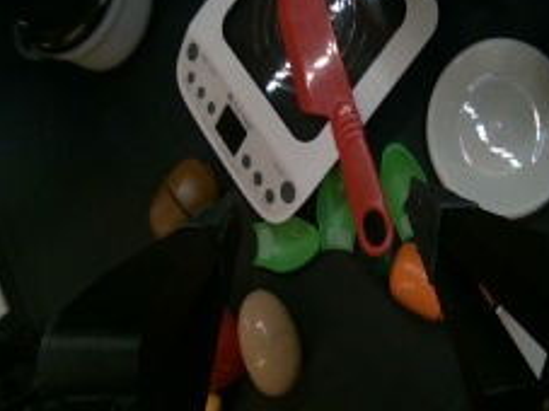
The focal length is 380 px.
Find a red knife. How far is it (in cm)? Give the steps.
Location: (361, 177)
Opposite edges: (300, 103), (349, 90)
Size in the image = √((349 − 300)² + (103 − 90)²) = 51 px
Real size ≈ 3.7 cm
Distance = focal length × real size / size in the image = 380 × 3.7 / 51 = 27.6 cm
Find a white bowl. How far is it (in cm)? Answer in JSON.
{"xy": [499, 117], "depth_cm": 27.3}
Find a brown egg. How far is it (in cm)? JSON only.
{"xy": [269, 346], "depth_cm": 26.6}
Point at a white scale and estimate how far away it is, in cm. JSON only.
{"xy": [233, 122], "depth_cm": 30.1}
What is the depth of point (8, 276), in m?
0.37
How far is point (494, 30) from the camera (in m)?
0.29
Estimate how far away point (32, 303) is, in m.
0.36
